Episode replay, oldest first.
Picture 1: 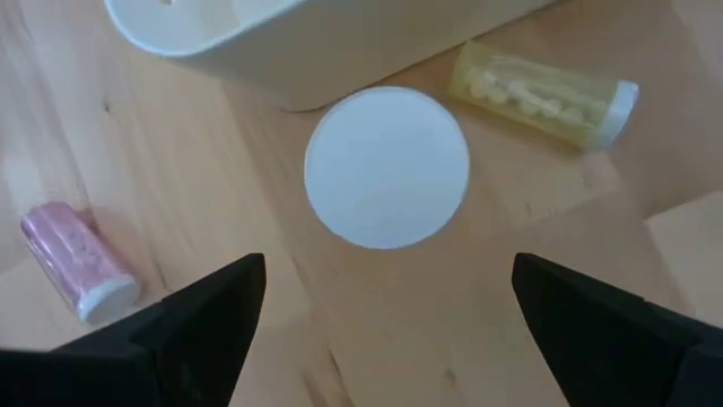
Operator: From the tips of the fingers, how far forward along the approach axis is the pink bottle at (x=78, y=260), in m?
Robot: 0.057 m more.
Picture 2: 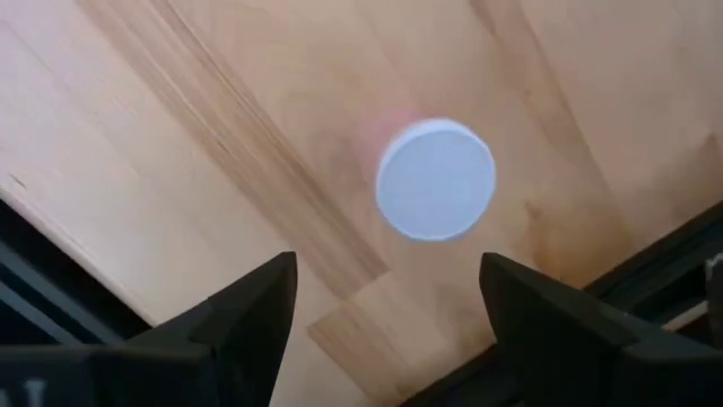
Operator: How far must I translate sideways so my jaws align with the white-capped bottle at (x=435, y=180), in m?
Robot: Roughly 0.005 m right for the white-capped bottle at (x=435, y=180).
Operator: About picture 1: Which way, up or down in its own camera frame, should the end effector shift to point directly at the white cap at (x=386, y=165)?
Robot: Up, as the camera sees it.
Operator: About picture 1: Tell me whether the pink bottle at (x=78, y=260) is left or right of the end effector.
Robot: Left.
